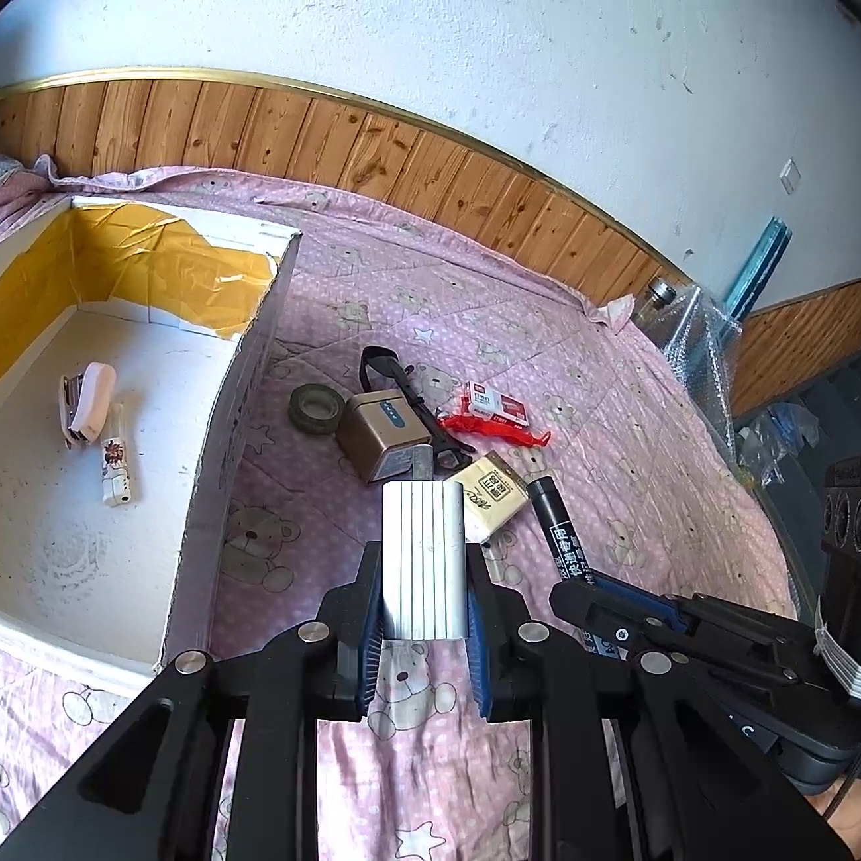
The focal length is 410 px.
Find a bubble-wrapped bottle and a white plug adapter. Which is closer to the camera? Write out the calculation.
Bubble-wrapped bottle: at (679, 318), depth ≈ 86.5 cm
White plug adapter: at (423, 556), depth ≈ 10.0 cm
Depths: 10.0 < 86.5
Closer to the camera: white plug adapter
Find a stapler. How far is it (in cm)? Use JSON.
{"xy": [90, 403], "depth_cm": 20.7}
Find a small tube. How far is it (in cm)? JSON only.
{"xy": [116, 463], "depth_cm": 21.2}
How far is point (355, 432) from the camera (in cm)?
29.6
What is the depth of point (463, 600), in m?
0.10
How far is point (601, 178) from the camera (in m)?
0.62
